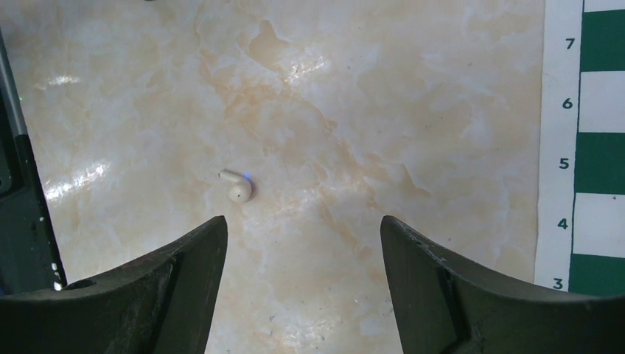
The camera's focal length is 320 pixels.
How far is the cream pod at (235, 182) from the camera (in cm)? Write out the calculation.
Real size ≈ 2.5 cm
Opposite edges: (230, 171), (245, 201)
Apparent size = √((245 − 230)² + (201 − 171)²) = 34 px
Distance from the camera = focal length × real size ÷ apparent size = 320 × 2.5 ÷ 34 = 23.5 cm
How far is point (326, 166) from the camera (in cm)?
23.0
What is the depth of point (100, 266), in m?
0.27
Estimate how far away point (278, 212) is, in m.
0.24
